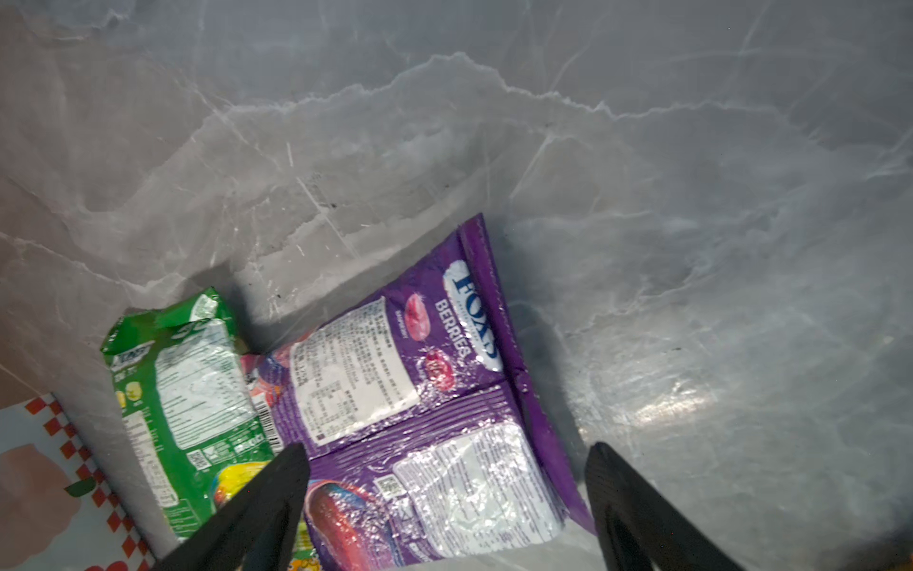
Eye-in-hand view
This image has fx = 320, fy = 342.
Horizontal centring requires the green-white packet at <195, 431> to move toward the right.
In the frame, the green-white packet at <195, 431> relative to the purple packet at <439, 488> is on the left.
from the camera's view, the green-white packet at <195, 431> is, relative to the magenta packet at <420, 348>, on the left.
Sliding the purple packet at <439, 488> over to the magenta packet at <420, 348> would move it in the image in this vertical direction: up.
